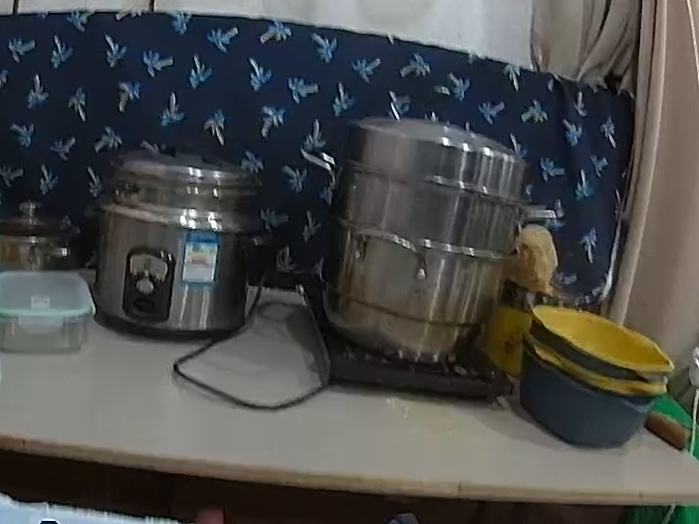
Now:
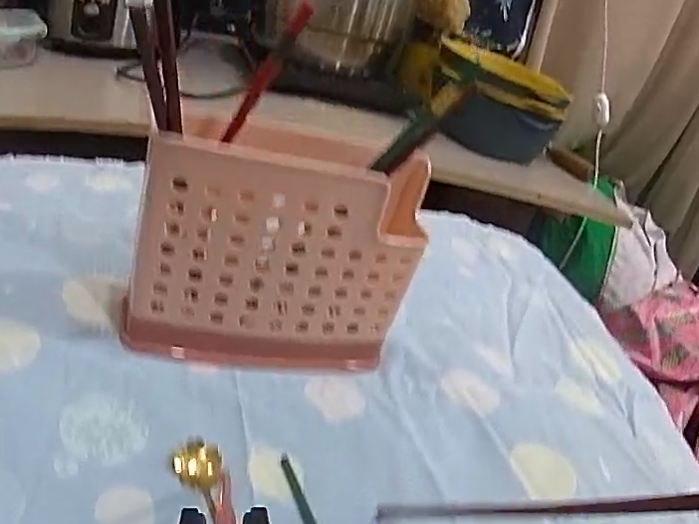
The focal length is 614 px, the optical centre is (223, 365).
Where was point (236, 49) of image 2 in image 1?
[305, 315]
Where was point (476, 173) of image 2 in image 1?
[574, 484]
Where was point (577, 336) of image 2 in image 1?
out of view
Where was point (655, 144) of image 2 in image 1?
out of view
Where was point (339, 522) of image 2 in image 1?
out of view
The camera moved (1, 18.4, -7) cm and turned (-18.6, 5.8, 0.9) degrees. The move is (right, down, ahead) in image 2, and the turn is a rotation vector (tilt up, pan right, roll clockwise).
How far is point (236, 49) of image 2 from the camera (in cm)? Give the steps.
Match in image 1: (305, 315)
Lens distortion: too large to triangulate
Depth ≈ 110.5 cm
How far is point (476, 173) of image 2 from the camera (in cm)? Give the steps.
Match in image 1: (574, 484)
Lens distortion: too large to triangulate
Depth ≈ 77.7 cm
